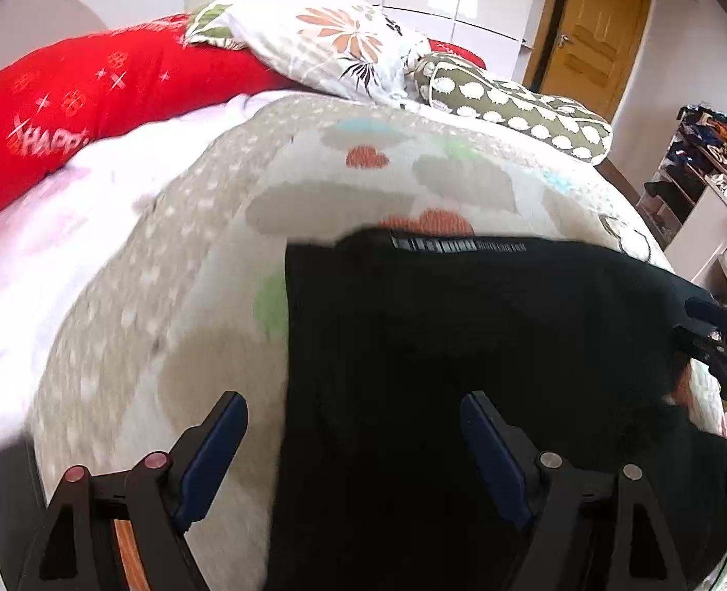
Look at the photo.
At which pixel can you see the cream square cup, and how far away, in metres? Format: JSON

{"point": null, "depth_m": null}

how far away is the green spotted pillow from the camera in this shot
Report lengths in metres. Format: JSON

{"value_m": 0.462}

